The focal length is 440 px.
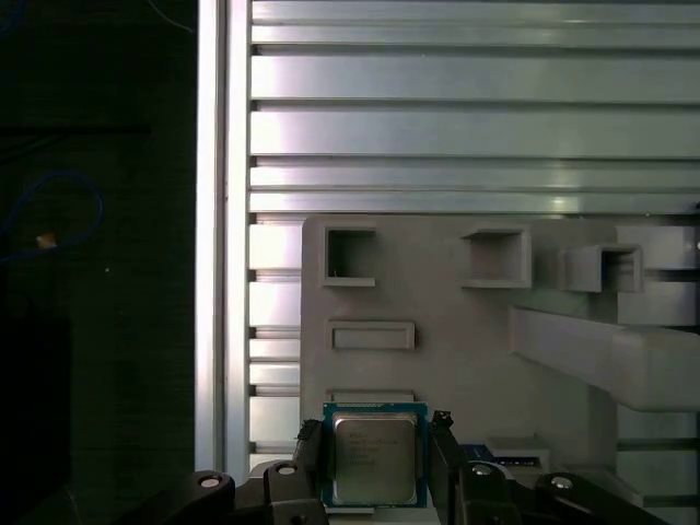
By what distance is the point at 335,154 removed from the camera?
11.93 inches

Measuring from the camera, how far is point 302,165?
30.7 centimetres

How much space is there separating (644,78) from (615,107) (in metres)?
0.030

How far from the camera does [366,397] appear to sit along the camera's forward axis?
0.948ft

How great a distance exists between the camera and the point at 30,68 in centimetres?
116.5

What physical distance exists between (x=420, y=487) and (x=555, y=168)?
0.804ft

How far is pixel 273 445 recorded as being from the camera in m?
0.302

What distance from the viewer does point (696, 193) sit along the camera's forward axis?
12.05 inches

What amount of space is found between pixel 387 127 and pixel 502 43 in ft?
0.336

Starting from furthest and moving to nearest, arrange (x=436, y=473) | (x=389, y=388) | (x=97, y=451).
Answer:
(x=97, y=451) → (x=389, y=388) → (x=436, y=473)

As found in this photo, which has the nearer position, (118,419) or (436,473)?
(436,473)

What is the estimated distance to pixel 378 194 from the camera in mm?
304

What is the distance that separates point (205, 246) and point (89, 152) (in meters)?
1.088

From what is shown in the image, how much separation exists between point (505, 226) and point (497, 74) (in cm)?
12.1

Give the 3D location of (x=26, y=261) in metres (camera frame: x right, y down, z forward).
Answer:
(-0.864, -0.017, 1.151)

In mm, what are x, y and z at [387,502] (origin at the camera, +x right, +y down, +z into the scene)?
(14, 81, 150)

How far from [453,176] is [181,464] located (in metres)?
1.146

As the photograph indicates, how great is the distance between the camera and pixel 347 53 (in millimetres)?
307

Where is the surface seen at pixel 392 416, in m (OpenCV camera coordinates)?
(0.015, 0.052, 0.152)

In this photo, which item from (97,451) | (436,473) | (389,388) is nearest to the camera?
(436,473)

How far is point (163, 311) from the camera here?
114.9 centimetres

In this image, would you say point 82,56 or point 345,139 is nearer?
point 345,139
